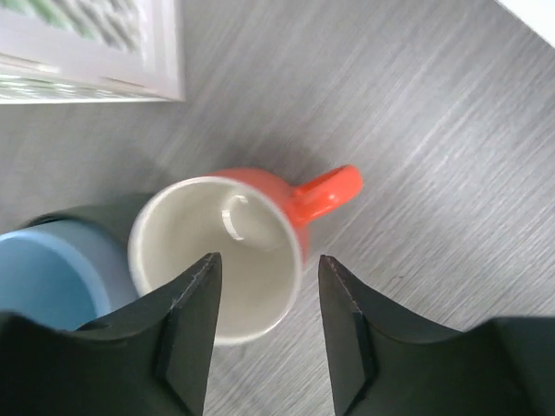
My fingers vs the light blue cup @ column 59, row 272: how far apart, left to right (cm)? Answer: Left: 13.3 cm.
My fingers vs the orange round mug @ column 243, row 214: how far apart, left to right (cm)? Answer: Left: 1.9 cm.
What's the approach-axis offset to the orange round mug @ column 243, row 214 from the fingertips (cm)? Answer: Approximately 8.2 cm.
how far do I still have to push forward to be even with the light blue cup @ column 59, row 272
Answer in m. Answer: Approximately 0.036 m.
